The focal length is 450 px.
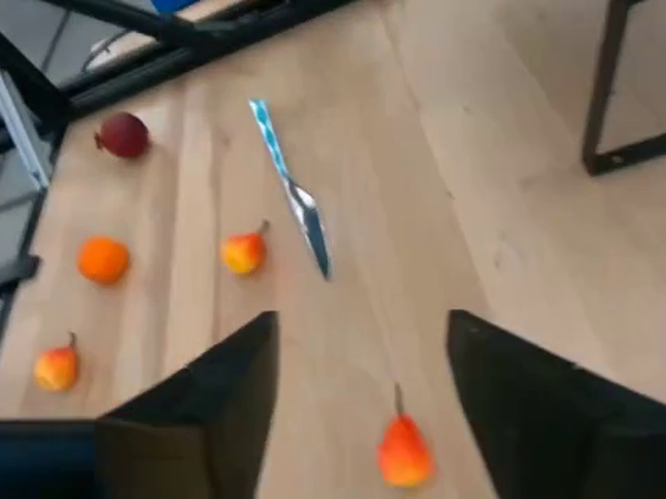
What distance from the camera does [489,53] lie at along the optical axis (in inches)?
15.24

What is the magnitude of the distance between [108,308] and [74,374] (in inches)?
2.36

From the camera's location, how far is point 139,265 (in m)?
0.39

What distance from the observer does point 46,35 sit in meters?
2.94

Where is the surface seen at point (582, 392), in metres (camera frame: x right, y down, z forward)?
(0.036, 0.021, 0.065)

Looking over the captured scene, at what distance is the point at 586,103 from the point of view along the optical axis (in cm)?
32.8

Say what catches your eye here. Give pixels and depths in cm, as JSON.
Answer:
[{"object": "small orange fruit", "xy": [403, 447], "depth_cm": 22.9}]

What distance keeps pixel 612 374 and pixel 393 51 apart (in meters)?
0.33

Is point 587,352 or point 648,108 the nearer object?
point 587,352

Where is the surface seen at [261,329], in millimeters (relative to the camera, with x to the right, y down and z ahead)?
(-15, 16, 92)

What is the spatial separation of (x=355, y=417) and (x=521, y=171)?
0.20 m

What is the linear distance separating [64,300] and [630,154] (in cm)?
46.5

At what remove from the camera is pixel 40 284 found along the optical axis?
0.42 metres

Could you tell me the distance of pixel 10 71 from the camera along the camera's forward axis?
19.81 inches

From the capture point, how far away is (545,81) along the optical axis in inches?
13.80

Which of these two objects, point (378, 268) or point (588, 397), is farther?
point (378, 268)

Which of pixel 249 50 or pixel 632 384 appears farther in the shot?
pixel 249 50

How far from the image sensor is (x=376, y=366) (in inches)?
10.91
